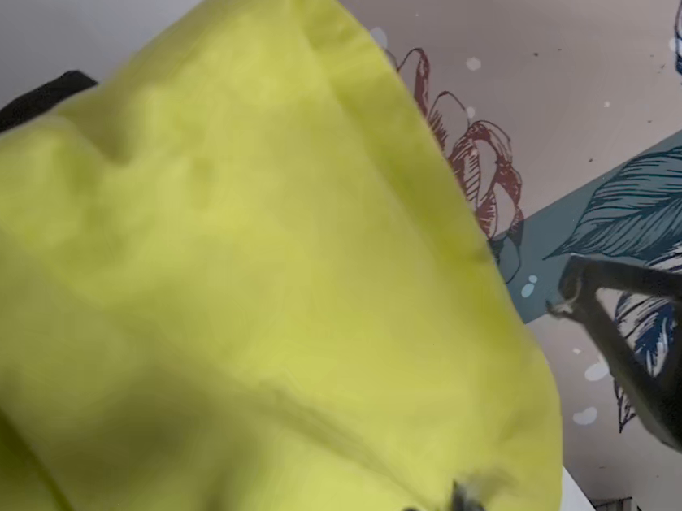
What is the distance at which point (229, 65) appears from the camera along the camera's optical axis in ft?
0.50

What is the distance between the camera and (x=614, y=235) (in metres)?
0.43

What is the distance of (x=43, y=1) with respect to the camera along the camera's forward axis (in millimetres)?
323

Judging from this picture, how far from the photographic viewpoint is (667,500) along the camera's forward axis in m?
0.52

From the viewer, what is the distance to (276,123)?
162 mm

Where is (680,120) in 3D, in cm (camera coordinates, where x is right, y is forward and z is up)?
(25.1, 36.3, 9.3)

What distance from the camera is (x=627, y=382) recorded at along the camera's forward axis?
201mm

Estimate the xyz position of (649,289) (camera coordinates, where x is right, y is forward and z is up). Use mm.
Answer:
(122, 199, -13)

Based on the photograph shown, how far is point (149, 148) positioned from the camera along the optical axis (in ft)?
0.43

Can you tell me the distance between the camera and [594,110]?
0.39 meters

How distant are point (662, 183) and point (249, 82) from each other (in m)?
0.36

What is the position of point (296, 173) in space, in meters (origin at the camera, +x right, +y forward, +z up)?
(-0.012, 0.166, 0.023)

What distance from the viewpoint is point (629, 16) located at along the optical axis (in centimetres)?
34.9
